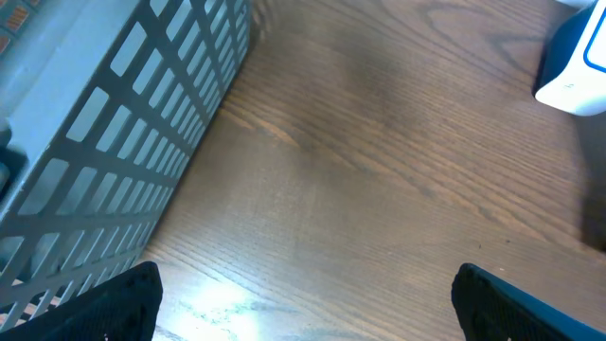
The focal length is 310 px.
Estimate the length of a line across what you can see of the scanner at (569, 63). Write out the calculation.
Physical span ≈ 12.5 cm
Endpoints: (569, 18), (569, 113)
Apparent span = 113 − 18 = 95 px
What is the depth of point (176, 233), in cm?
35.7
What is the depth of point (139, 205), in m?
0.247
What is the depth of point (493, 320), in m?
0.078
